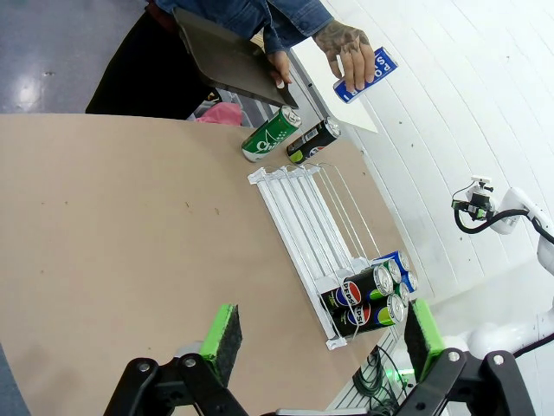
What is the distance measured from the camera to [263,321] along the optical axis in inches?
19.09

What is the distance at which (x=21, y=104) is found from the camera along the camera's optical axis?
1.10 m

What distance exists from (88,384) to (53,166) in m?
0.27

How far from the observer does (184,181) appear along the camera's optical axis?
0.49 metres

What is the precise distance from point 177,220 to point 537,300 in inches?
81.37

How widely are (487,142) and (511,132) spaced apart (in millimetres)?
168

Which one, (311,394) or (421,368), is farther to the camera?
(311,394)

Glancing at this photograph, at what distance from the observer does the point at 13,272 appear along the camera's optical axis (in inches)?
9.86

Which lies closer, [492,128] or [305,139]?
[305,139]

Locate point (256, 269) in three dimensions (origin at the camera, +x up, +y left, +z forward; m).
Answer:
(-0.098, 0.034, 0.523)

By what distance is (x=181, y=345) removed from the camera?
369 mm

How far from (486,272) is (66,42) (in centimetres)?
300.2

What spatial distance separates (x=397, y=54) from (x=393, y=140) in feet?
1.92

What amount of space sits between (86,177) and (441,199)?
6.256 feet

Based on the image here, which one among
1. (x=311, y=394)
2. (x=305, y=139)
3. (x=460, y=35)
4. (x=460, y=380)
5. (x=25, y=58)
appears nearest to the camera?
(x=460, y=380)

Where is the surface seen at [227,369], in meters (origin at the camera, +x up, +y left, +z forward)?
(-0.063, 0.020, 0.114)

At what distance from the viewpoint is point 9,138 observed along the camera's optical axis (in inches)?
11.48

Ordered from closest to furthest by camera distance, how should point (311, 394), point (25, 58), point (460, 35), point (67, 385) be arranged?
point (67, 385), point (311, 394), point (25, 58), point (460, 35)

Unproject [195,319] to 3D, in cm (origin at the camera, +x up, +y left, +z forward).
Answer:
(-14.6, 11.1, 40.2)

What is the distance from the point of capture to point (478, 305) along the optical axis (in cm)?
168.8

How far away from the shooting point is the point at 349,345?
0.62 meters

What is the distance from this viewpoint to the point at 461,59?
4.989 ft

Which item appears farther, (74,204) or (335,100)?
(335,100)
